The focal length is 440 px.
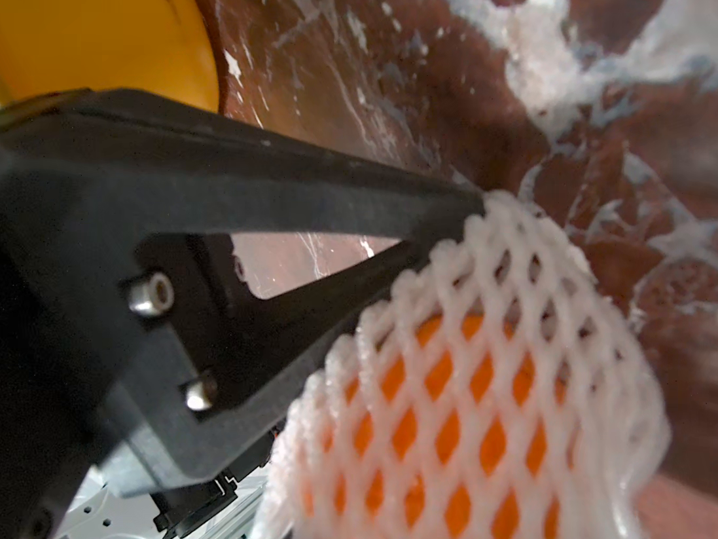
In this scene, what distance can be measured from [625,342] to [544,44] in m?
0.053

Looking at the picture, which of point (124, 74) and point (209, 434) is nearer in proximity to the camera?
point (209, 434)

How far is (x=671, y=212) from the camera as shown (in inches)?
2.49

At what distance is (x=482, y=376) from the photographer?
0.246 feet

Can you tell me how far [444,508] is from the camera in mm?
67

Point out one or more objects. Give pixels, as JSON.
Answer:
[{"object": "white foam net", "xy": [508, 310]}]

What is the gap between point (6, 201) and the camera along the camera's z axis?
70 millimetres

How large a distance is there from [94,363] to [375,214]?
5.3cm

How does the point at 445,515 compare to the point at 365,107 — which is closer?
the point at 445,515

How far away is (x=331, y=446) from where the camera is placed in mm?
77

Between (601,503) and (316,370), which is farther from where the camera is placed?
(316,370)

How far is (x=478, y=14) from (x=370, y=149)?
0.174 feet

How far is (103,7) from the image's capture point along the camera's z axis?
0.147m

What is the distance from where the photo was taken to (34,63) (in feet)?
0.451

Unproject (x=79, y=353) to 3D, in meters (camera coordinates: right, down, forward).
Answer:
(-0.045, 0.013, 0.083)

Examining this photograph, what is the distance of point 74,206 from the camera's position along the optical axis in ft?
0.237

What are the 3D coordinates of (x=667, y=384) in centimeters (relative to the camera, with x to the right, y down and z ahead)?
(6.2, 2.1, 7.8)

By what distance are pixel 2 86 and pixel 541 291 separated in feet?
0.467
